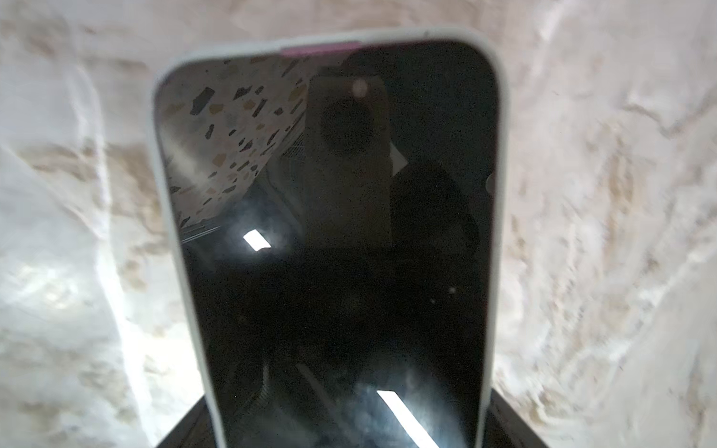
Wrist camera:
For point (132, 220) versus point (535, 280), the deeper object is point (535, 280).
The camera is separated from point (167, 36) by four inches.
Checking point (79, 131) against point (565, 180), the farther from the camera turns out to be point (565, 180).
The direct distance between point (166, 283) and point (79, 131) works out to two inches.
